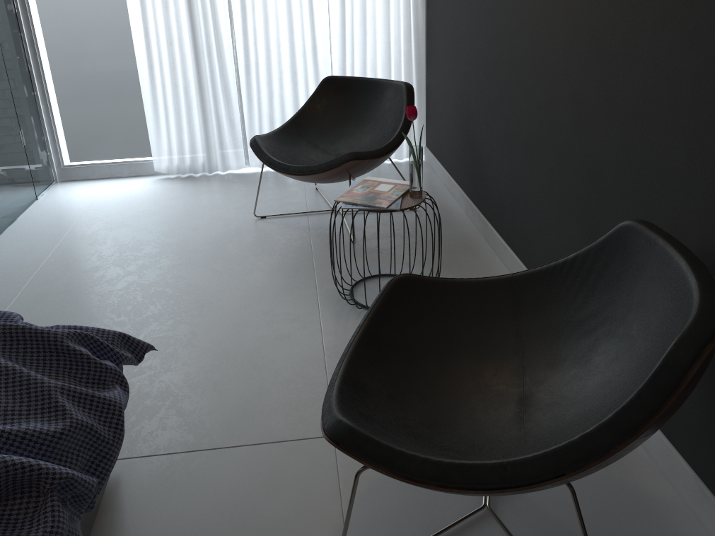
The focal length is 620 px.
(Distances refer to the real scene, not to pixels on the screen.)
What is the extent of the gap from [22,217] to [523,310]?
3.06m

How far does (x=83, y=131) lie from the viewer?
409 centimetres

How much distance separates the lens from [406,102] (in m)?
3.21

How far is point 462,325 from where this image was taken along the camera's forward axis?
5.69ft

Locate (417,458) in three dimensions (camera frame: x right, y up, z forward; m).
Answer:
(0.11, -0.35, 1.18)

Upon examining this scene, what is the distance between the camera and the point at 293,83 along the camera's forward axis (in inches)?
156

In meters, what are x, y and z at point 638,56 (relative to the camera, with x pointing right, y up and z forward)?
(0.74, 0.55, 1.60)

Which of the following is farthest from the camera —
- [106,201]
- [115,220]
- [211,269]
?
[106,201]

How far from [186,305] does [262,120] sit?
1843 millimetres

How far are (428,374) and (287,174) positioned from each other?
5.51 feet

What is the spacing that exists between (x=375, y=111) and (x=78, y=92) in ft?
6.58

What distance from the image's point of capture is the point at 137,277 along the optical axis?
2.85 m

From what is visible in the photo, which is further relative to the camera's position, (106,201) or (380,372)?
(106,201)

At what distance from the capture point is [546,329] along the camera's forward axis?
64.6 inches

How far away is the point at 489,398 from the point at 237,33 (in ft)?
10.1

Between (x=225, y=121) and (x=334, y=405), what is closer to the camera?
(x=334, y=405)

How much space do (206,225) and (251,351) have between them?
128cm

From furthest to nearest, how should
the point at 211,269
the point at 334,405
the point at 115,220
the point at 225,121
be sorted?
1. the point at 225,121
2. the point at 115,220
3. the point at 211,269
4. the point at 334,405

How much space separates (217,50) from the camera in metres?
3.80

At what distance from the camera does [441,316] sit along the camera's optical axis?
5.74 feet

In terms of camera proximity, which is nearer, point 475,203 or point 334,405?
point 334,405

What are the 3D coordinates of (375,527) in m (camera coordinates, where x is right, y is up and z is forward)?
(0.04, -0.63, 1.59)

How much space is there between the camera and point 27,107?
3.76 m
